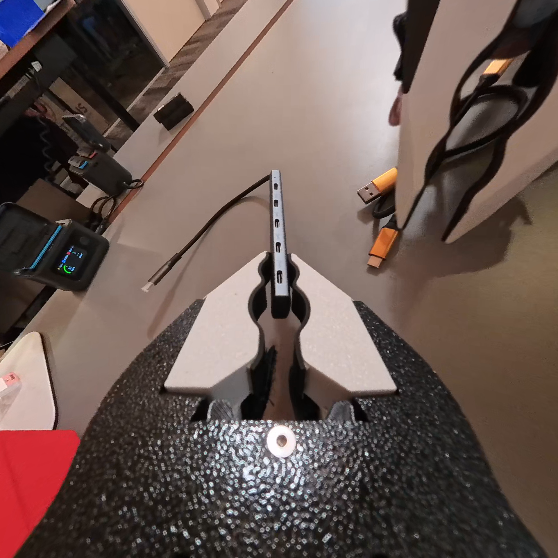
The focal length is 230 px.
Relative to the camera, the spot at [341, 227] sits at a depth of 181mm.
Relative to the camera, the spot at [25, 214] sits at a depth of 274mm.
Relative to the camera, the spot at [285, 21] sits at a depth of 386mm.
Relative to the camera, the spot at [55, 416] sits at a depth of 217mm.
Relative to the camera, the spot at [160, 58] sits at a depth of 3007mm.
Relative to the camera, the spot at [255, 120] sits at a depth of 295mm.
